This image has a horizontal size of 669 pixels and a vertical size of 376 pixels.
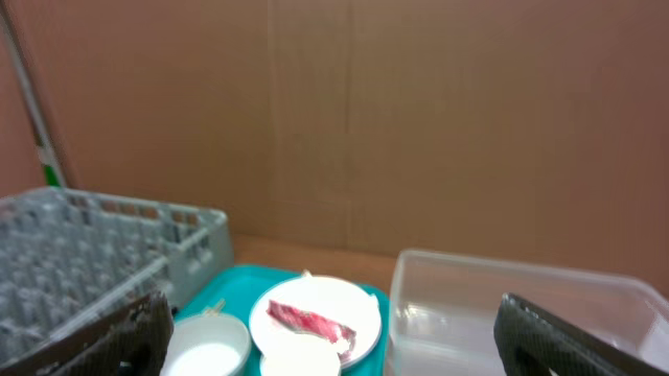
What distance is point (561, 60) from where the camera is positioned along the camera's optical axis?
487mm

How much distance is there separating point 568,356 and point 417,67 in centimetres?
54.3

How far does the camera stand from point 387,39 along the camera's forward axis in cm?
54.8

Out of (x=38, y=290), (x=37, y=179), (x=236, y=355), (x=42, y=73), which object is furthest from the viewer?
(x=37, y=179)

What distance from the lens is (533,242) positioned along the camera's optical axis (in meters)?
0.593

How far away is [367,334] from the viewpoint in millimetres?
464

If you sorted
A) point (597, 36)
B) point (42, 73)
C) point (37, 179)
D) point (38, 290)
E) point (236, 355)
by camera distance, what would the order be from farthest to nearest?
point (37, 179) > point (42, 73) > point (38, 290) > point (597, 36) > point (236, 355)

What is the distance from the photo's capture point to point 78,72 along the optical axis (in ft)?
2.516

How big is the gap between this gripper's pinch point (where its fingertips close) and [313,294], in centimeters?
47.3

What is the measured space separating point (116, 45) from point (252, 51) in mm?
322

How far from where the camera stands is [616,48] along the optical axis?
463mm

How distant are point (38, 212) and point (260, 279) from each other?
557 millimetres

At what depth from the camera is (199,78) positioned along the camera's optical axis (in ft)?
2.212

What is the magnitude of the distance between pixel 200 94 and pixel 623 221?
0.789 meters

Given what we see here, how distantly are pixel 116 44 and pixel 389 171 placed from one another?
626mm

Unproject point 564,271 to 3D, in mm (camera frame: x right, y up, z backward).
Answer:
(316, -114, -454)

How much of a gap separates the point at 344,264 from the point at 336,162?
199mm

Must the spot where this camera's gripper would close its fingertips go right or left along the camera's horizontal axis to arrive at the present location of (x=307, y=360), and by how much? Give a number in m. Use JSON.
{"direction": "left", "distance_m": 0.025}

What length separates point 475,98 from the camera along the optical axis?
21.30 inches

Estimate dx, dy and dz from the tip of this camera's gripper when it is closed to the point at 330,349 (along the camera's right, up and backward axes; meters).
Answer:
(0.000, -0.134, -0.255)

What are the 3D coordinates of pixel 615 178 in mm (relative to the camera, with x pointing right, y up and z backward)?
(440, 13, -521)

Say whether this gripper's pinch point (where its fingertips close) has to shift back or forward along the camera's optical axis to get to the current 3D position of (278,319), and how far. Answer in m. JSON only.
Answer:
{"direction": "forward", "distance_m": 0.378}

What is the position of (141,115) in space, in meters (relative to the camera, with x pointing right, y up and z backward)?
(-0.423, 0.159, -0.752)

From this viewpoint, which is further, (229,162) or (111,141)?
(111,141)

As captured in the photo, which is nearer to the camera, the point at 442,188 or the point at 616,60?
the point at 616,60

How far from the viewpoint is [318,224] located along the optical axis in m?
0.709
